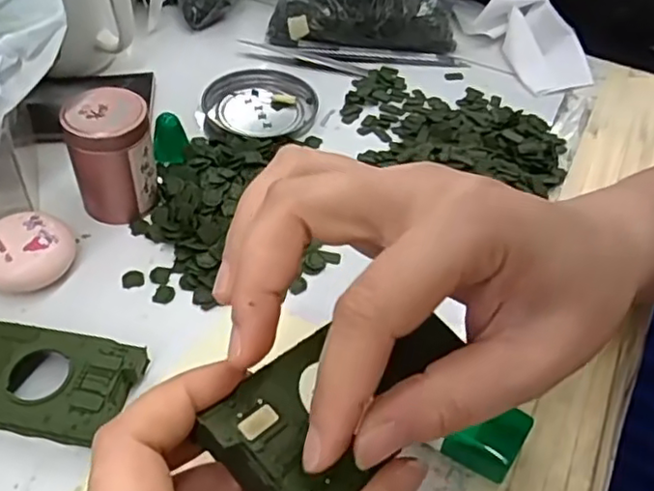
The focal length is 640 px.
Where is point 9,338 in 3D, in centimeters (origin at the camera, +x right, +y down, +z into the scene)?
(-14.8, 4.3, 29.4)

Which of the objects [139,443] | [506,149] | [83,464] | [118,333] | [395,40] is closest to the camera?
[139,443]

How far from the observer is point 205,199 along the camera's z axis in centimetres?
37.0

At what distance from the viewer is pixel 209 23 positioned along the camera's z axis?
52.4 centimetres

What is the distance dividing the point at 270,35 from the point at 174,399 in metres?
0.400

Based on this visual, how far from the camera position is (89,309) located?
1.081 ft

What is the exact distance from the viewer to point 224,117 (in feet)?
1.459

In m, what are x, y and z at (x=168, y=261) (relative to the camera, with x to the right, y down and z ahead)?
(-0.087, 0.009, 0.351)

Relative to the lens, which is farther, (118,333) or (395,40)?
(395,40)

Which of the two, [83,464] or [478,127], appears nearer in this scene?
[83,464]

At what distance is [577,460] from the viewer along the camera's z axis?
289mm

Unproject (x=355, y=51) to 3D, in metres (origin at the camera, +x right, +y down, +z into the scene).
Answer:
(0.023, -0.151, 0.502)

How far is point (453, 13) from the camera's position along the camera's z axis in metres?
0.544

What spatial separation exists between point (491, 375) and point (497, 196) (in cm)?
4.9

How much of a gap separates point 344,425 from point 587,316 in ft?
0.260

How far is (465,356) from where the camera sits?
182 millimetres

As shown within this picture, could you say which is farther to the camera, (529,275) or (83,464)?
(83,464)

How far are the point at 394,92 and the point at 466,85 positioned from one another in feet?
0.196

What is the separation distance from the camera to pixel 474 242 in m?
0.169

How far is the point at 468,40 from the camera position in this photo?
20.96 inches

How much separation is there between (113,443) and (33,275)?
0.193m

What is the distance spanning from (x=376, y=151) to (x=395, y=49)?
124mm

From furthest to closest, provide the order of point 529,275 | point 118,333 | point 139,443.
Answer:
point 118,333 > point 529,275 > point 139,443
